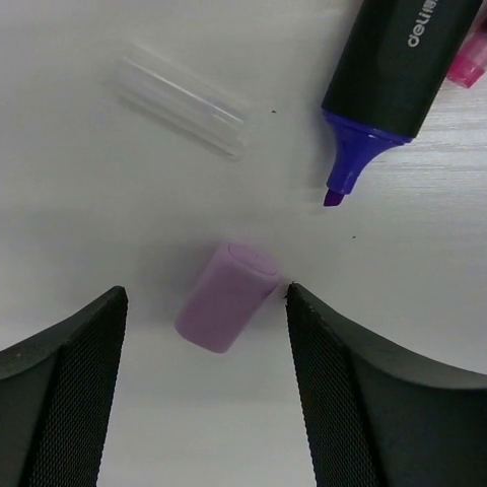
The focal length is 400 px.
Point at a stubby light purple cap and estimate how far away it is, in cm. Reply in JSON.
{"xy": [239, 276], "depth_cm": 13.3}
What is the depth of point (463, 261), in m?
0.134
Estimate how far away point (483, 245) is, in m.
0.131
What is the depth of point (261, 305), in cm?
15.4
